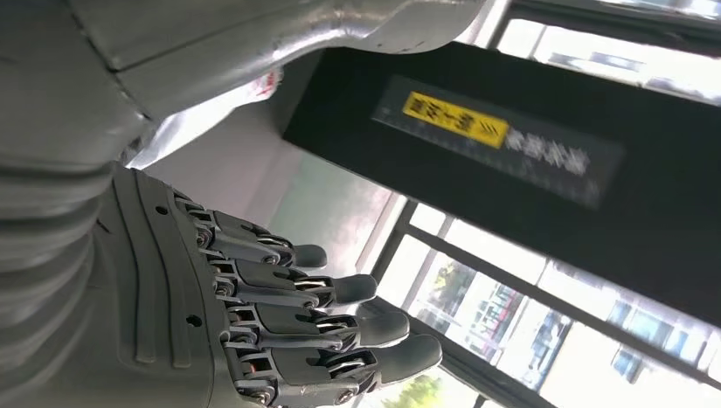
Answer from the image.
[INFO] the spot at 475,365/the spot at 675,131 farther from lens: the spot at 475,365
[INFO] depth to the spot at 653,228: 25.9 centimeters
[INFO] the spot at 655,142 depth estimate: 26.9 centimeters
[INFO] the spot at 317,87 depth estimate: 39.2 centimeters
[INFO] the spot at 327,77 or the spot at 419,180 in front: the spot at 419,180
